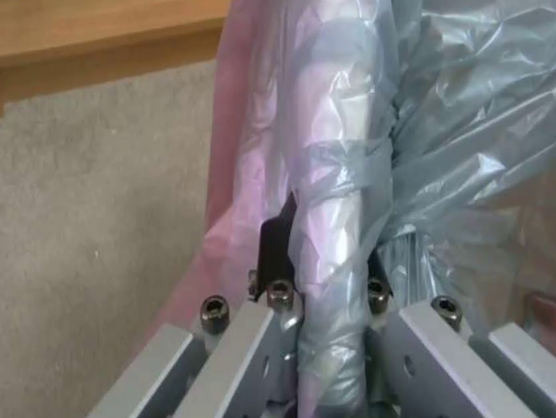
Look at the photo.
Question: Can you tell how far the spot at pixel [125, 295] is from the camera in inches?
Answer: 14.0 inches

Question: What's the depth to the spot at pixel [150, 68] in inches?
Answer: 16.9 inches

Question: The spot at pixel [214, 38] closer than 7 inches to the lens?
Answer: no

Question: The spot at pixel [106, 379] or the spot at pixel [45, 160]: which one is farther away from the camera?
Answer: the spot at pixel [45, 160]

